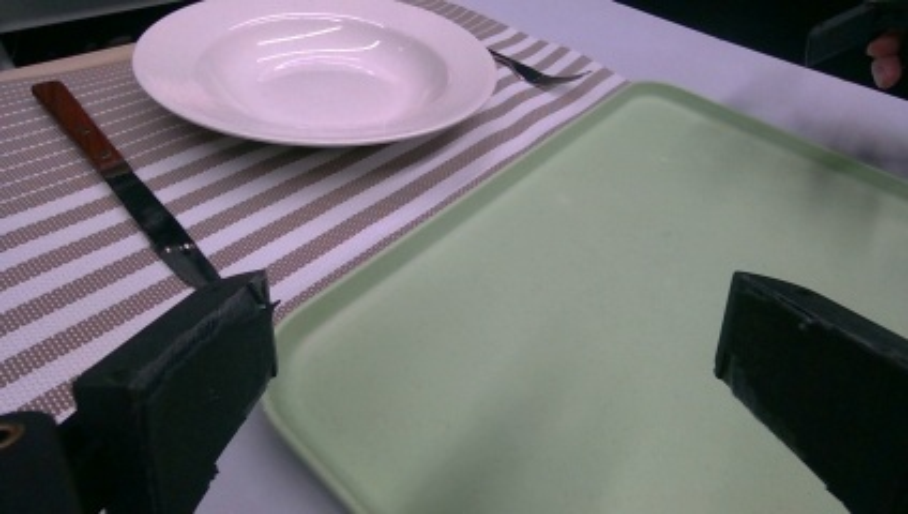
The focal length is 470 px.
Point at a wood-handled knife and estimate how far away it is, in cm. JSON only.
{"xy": [174, 247], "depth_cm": 21.1}
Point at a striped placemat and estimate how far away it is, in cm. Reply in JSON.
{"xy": [285, 208], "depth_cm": 23.8}
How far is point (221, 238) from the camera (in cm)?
21.9
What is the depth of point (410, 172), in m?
0.273
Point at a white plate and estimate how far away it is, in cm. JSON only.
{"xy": [288, 71], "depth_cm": 32.1}
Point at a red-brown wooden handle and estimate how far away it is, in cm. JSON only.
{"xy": [52, 93], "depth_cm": 26.5}
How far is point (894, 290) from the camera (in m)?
0.251
